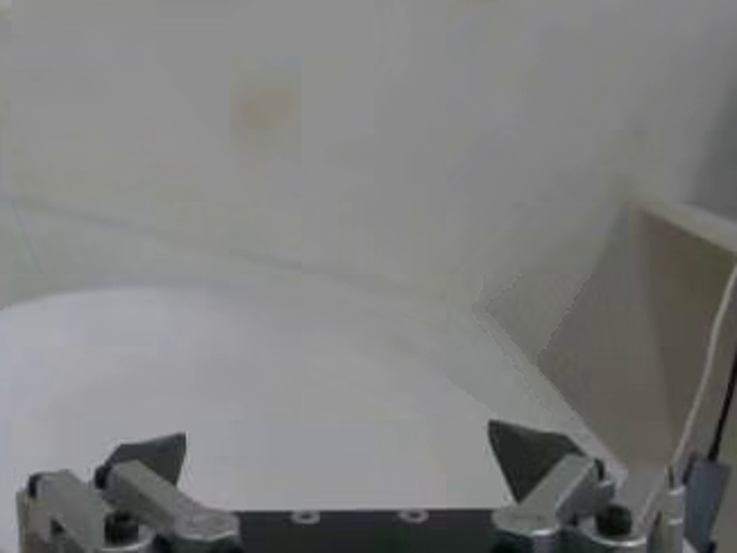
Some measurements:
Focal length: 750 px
- I need to know which is nearer the camera, the plate seen at (x=214, y=384) or the spot at (x=373, y=73).
- The plate seen at (x=214, y=384)
- depth of the spot at (x=189, y=248)
A rough figure will do.
- 70 centimeters
- From this vantage point, how far off is the spot at (x=352, y=338)? A rough figure will do.
- 53 centimeters
- How distant is the plate seen at (x=214, y=384) from the spot at (x=189, y=248)? A rough figure will do.
- 28 centimeters
